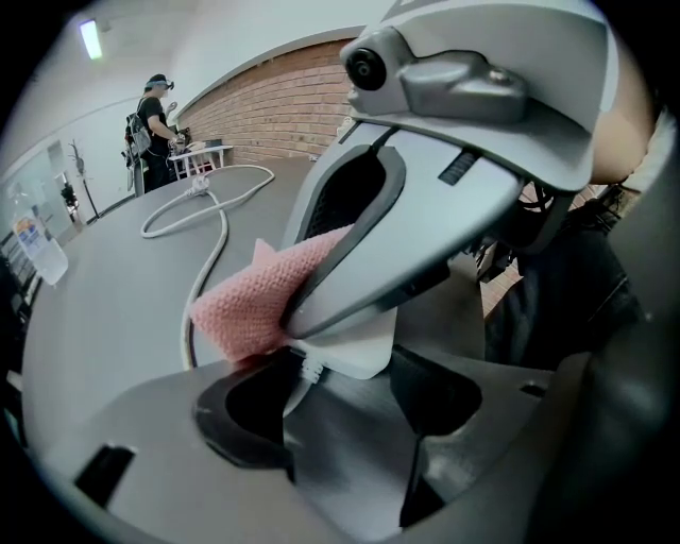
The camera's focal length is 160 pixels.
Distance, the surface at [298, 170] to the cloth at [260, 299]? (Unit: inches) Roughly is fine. 22 in
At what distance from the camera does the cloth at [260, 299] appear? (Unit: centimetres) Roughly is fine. 7 cm
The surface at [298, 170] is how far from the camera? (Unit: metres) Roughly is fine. 0.48 m
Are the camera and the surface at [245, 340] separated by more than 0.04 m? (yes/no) Yes
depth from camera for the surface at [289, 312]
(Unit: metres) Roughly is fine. 0.09 m
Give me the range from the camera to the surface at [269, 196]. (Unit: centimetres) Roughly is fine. 30 cm
